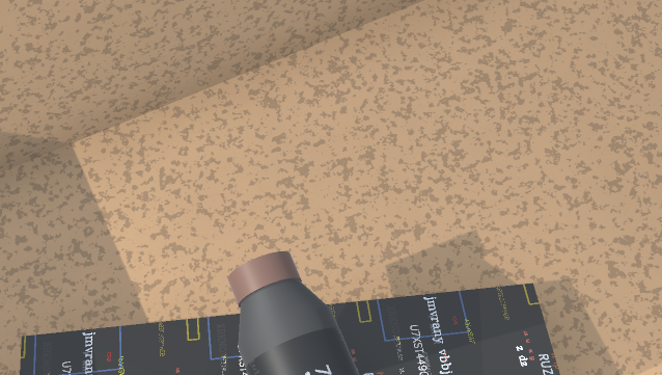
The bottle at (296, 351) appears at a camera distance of 509 mm.
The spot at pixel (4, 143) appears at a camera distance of 652 mm.
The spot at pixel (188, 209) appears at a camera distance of 655 mm.
